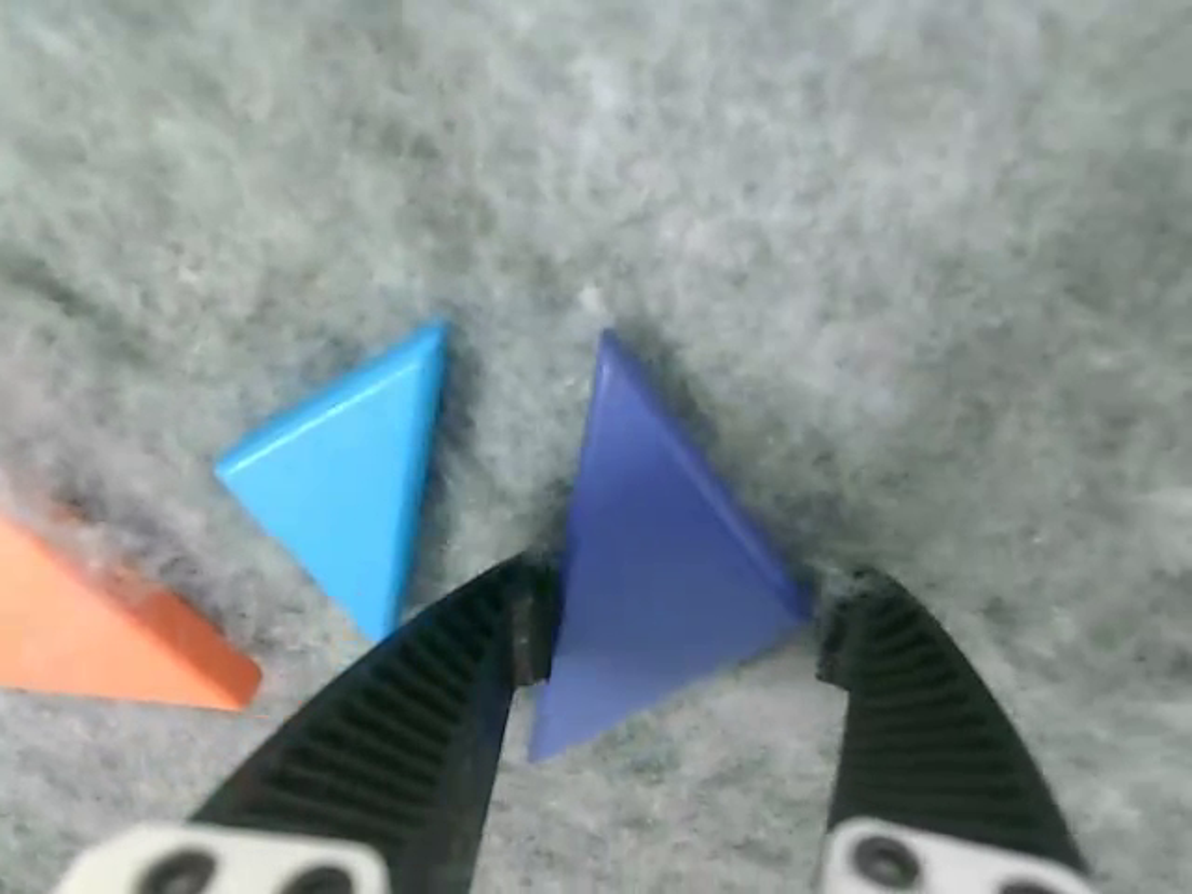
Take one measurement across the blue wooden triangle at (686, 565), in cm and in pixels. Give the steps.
True size ≈ 3.1 cm
Edge pixels: (567, 545), (791, 583)
Size in the image = √((791 − 567)² + (583 − 545)²) = 227 px
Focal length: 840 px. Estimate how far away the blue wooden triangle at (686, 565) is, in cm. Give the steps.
Distance from the camera = focal length × true size / size in the image = 840 × 3.1 / 227 = 11.5 cm
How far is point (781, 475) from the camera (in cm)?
11.0
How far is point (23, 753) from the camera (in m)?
0.142
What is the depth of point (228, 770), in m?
0.142
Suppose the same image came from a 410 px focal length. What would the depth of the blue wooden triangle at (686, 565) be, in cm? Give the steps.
Distance from the camera = focal length × true size / size in the image = 410 × 3.1 / 227 = 5.6 cm
